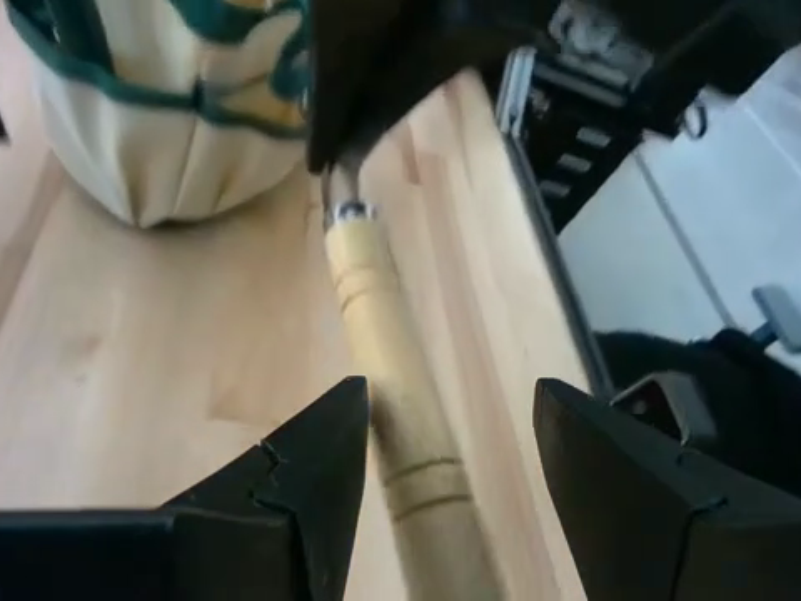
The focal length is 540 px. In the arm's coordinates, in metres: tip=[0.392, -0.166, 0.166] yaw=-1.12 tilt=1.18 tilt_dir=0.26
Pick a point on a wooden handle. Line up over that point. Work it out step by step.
Wooden handle: pixel (443, 545)
Spot straight below the gripper: (442, 414)
Error right in the picture ≈ 0.002 m
Error up in the picture ≈ -0.024 m
Picture right, in the arm's axes = (cos(yaw), sin(yaw)) = (cos(-1.12), sin(-1.12)) = (0.436, -0.900)
Picture up, in the arm's axes = (-sin(yaw), cos(yaw)) = (0.900, 0.436)
Move = error right × picture right + error up × picture up = 0.002 × (0.436, -0.900) + (-0.024) × (0.900, 0.436) = (-0.021, -0.012) m
Goal = tip + move = (0.392, -0.166) + (-0.021, -0.012) = (0.371, -0.178) m
Length of the move = √((-0.021)² + (-0.012)²) = 0.024 m
Lined up already (within 0.02 m)? 0.024 ≥ 0.02, so no
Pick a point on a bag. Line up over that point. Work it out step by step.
Bag: pixel (172, 75)
Spot straight below the gripper: (442, 414)
Error right in the picture ≈ -0.097 m
Error up in the picture ≈ 0.156 m
Picture right, in the arm's axes = (cos(yaw), sin(yaw)) = (cos(-1.12), sin(-1.12)) = (0.436, -0.900)
Picture up, in the arm's axes = (-sin(yaw), cos(yaw)) = (0.900, 0.436)
Move = error right × picture right + error up × picture up = -0.097 × (0.436, -0.900) + 0.156 × (0.900, 0.436) = (0.098, 0.155) m
Goal = tip + move = (0.392, -0.166) + (0.098, 0.155) = (0.490, -0.011) m
Length of the move = √(0.098² + 0.155²) = 0.183 m
Lined up already (within 0.02 m)? 0.183 ≥ 0.02, so no
